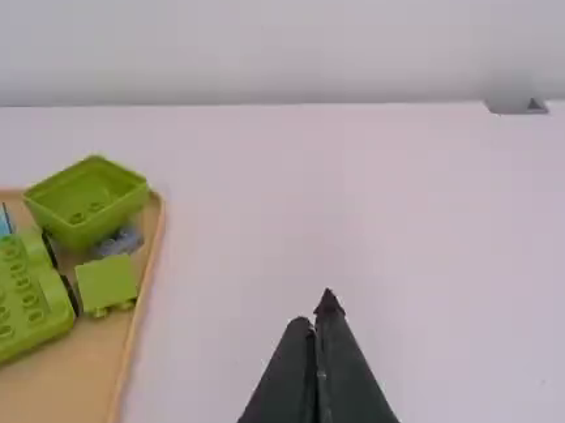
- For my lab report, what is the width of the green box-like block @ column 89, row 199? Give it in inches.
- 2.8 in
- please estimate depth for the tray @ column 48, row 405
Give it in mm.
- 271 mm
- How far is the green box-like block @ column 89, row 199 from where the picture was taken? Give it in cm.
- 37.6 cm
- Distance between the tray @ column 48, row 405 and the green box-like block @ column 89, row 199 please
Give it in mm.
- 148 mm
